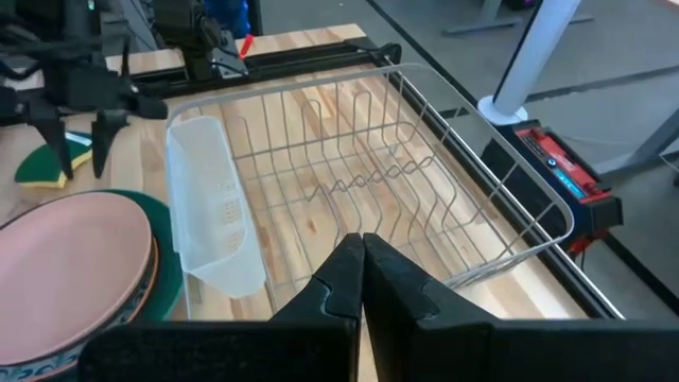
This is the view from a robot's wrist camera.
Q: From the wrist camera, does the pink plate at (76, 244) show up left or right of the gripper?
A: left
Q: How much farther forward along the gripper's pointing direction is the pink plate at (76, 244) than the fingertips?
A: 262mm
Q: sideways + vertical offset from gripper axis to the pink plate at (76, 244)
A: left: 323mm, down: 151mm
